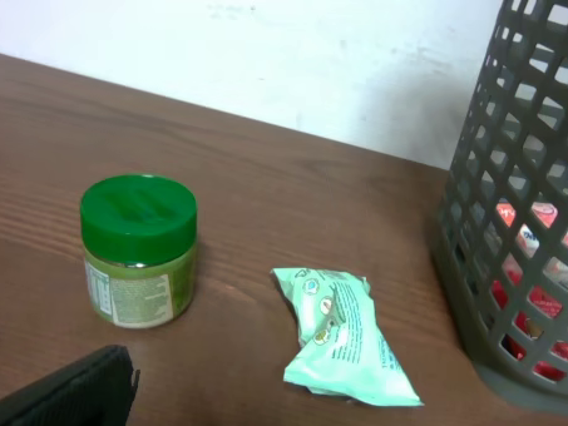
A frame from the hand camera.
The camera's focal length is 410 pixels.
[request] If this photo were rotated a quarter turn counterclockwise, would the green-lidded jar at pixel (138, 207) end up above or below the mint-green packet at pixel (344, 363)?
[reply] below
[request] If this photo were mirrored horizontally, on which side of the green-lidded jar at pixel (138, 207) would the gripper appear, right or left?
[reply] left
